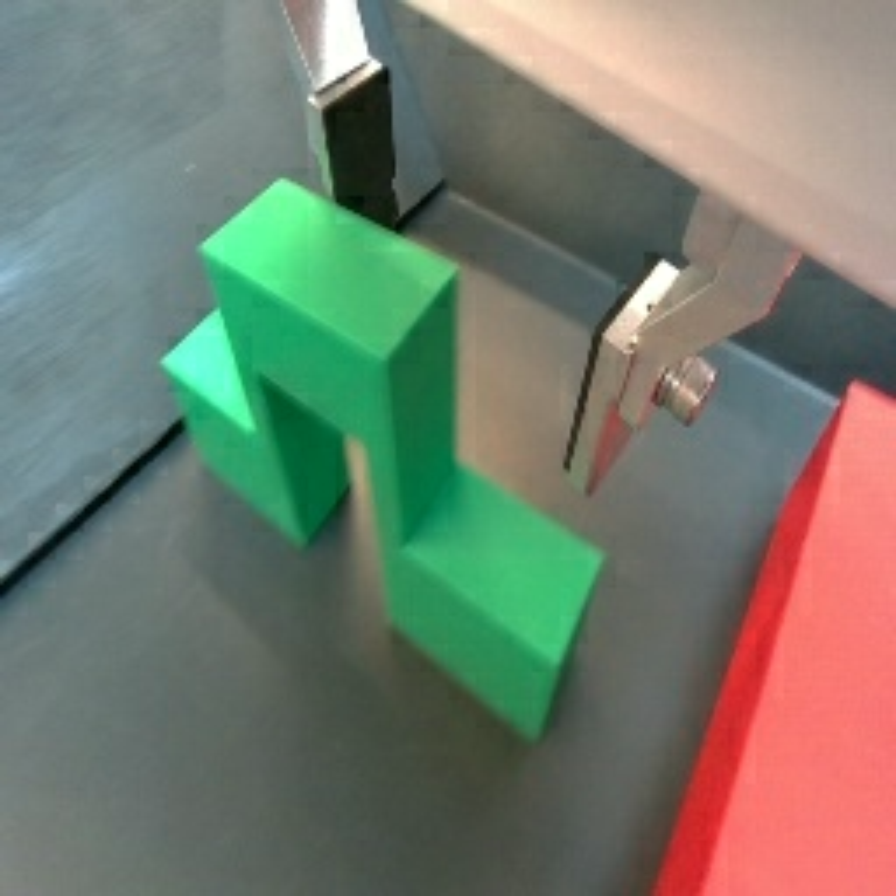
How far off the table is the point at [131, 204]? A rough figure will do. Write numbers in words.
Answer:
Five centimetres.
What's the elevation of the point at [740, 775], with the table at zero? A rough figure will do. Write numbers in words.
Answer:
Five centimetres.
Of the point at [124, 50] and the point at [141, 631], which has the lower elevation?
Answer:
The point at [141, 631].
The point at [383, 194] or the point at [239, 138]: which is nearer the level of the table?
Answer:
The point at [239, 138].
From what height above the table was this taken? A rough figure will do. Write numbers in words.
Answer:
Eighteen centimetres.
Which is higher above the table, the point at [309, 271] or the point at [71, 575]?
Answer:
The point at [309, 271].
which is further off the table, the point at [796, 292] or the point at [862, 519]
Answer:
The point at [862, 519].
